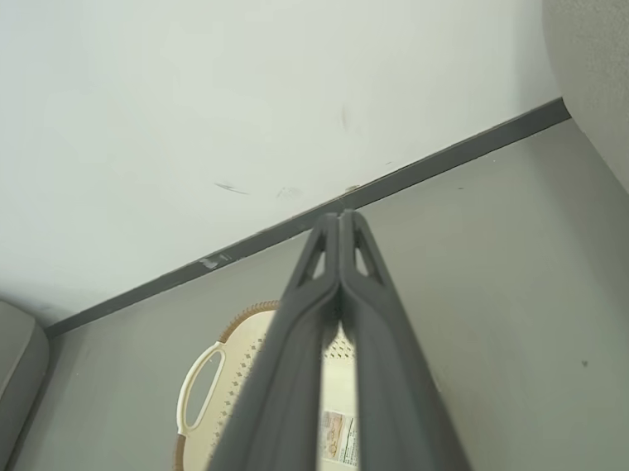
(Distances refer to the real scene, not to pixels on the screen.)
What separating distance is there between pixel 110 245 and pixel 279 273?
37.5cm

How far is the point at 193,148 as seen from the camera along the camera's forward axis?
649 millimetres

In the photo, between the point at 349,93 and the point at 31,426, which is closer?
the point at 349,93

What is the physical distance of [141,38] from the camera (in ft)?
1.656

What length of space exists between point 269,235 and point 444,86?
1.401 ft

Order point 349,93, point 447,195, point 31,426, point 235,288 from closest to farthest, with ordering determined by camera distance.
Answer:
point 349,93
point 447,195
point 235,288
point 31,426

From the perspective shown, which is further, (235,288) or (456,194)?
(235,288)

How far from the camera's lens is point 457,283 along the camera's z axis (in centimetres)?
54.9

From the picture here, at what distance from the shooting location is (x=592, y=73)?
34.0 cm

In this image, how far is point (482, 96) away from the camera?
560 millimetres

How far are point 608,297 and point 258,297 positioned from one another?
53.6 centimetres

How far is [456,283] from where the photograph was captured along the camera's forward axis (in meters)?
0.550

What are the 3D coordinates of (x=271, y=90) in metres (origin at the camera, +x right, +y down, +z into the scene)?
(-0.060, -0.203, 0.561)

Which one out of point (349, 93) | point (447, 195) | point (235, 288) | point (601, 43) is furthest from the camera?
point (235, 288)

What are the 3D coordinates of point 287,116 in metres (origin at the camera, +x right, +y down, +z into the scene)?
(-0.039, -0.176, 0.598)

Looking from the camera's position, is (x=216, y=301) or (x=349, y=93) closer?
(x=349, y=93)

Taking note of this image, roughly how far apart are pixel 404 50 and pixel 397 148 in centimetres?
16.5

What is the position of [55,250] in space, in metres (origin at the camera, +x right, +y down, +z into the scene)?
(-0.558, 0.033, 0.878)

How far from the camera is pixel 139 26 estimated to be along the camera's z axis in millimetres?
493

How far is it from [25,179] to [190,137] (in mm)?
334

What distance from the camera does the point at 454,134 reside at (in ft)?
2.023

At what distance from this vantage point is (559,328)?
0.448 metres

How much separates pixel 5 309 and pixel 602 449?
122.3 cm
